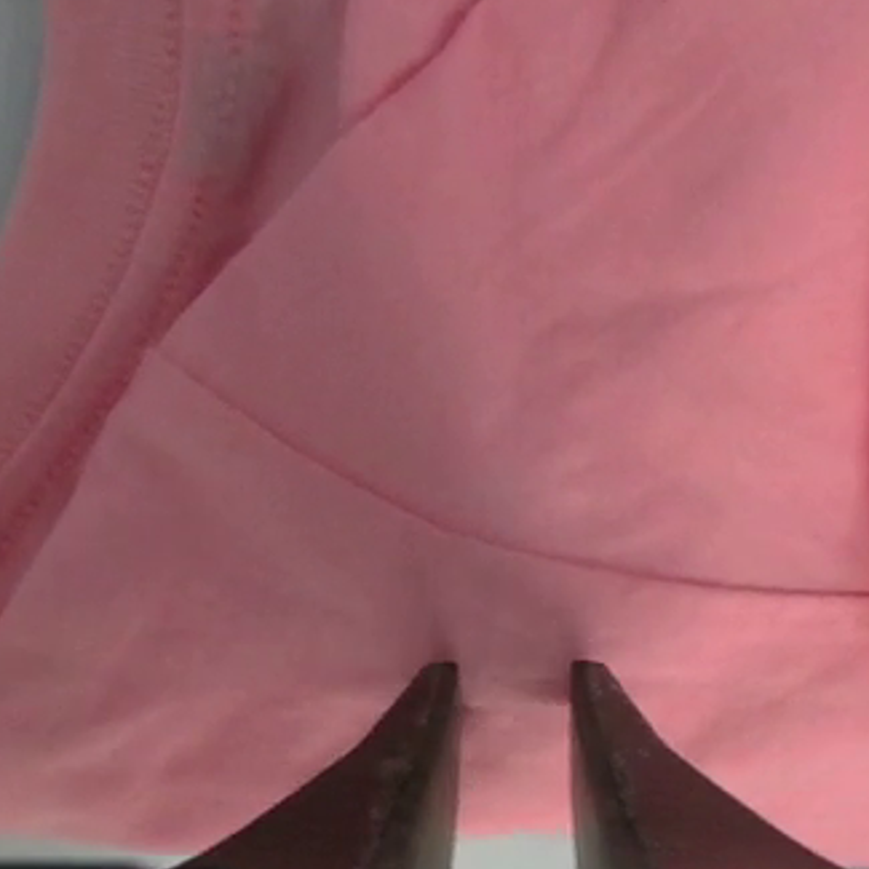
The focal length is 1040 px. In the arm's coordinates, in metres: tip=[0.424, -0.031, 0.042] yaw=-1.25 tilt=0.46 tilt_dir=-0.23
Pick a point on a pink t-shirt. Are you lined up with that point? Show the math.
Pink t-shirt: at (819, 322)
Going straight down, the gripper lands at: (493, 642)
Gap right in the picture ~ 0.050 m
Gap up in the picture ~ 0.045 m
Picture right, in the arm's axes = (cos(yaw), sin(yaw)) = (cos(-1.25), sin(-1.25)) = (0.315, -0.949)
Picture up, in the arm's axes = (-sin(yaw), cos(yaw)) = (0.949, 0.315)
Move = gap right * picture right + gap up * picture up = 0.050 * (0.315, -0.949) + 0.045 * (0.949, 0.315) = (0.058, -0.033) m
Target = tip + move = (0.424, -0.031) + (0.058, -0.033) = (0.482, -0.064) m
Length of the move = sqrt(0.058**2 + (-0.033)**2) = 0.067 m
Lined up (within 0.02 m)? 0.067 >= 0.02, so no
